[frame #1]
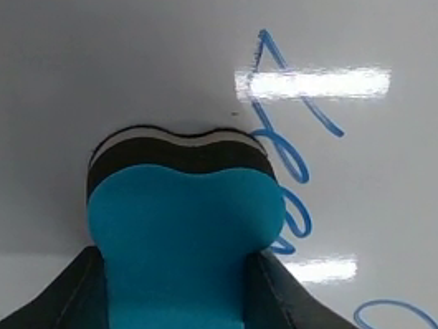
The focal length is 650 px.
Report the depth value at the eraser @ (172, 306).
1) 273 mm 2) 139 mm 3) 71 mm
2
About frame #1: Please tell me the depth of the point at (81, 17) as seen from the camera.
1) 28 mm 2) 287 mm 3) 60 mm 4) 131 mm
4
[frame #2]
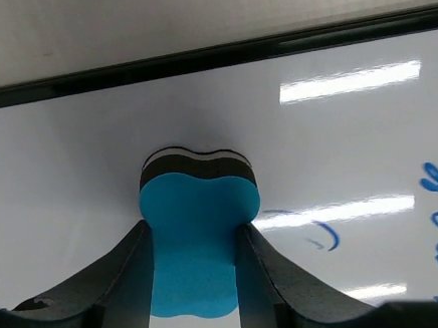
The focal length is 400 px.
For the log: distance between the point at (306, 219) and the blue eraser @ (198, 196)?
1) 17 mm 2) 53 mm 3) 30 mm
2
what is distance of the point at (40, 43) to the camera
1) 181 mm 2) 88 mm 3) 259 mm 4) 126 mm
4
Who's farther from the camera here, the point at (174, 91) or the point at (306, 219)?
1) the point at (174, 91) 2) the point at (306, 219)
2
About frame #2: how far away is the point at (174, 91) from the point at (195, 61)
13 mm
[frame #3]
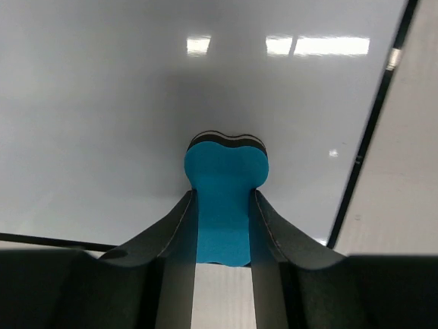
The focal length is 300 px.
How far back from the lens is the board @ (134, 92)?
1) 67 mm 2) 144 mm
2
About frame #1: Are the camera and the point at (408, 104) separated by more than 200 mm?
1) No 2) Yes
1
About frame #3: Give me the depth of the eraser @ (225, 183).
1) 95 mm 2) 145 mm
2
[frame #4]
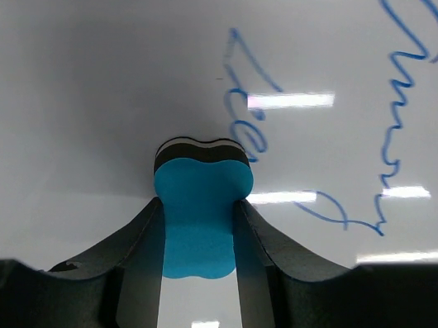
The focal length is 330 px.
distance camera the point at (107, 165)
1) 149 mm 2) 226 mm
1
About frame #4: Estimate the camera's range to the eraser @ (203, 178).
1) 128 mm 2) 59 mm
1
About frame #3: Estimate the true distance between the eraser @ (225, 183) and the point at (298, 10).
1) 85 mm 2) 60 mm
1
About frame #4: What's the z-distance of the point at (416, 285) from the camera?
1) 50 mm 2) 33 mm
2
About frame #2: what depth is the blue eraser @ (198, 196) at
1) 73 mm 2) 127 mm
2
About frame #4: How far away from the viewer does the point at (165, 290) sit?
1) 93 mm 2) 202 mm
2
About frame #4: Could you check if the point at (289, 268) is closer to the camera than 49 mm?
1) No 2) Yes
1
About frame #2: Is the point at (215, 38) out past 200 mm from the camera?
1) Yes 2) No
2
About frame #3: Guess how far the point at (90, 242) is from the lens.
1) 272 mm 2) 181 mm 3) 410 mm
2
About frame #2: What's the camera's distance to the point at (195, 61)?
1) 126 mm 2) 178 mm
1
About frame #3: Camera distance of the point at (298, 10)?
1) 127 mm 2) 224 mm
1
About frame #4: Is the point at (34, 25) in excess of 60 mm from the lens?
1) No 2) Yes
2
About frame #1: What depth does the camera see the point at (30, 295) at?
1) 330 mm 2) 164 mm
2
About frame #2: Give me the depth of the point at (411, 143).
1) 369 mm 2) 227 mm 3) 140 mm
3
